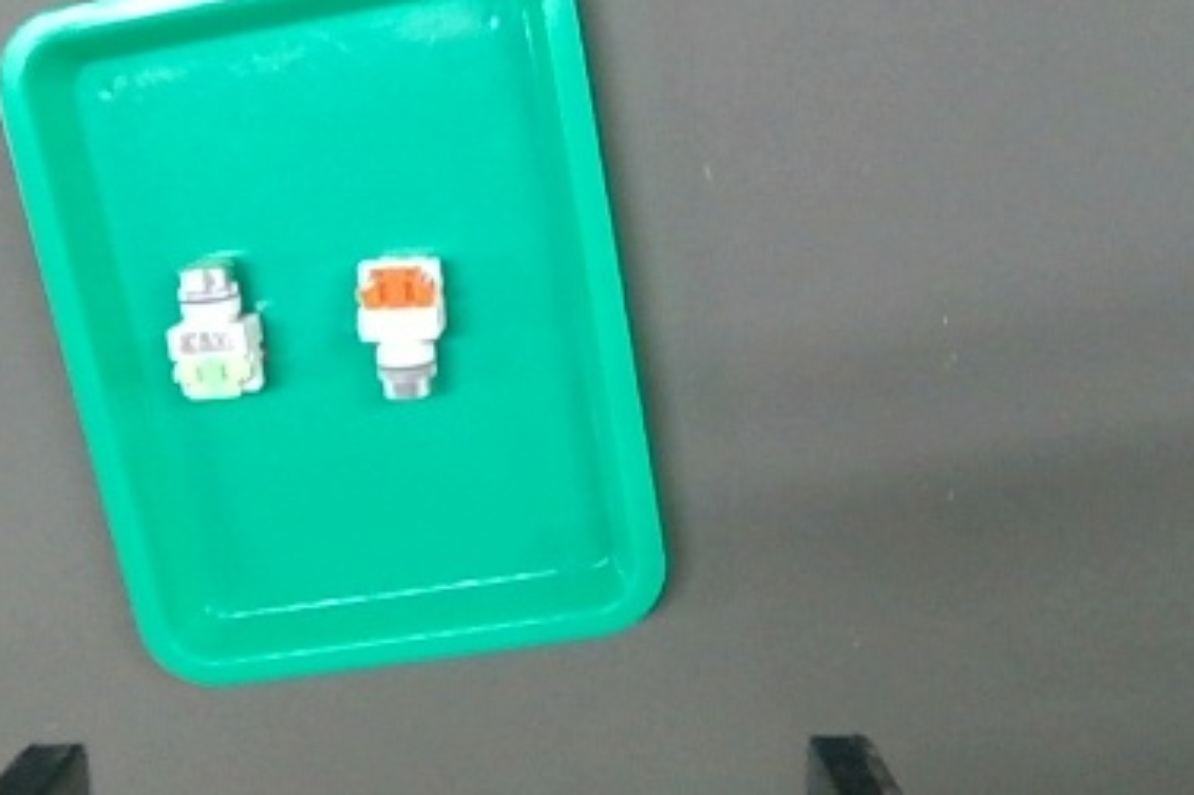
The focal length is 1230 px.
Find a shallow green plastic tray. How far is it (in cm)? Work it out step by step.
Location: (315, 115)
Opposite edges: (67, 366), (616, 267)
Apparent span = √((616 − 67)² + (366 − 267)²) = 558 px
Actual span ≈ 26.8 cm
Depth = focal length × actual span ÷ apparent span = 1230 × 26.8 ÷ 558 = 59.1 cm
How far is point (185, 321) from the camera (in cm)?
57.9
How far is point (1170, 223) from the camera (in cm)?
56.0
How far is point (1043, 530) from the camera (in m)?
0.600
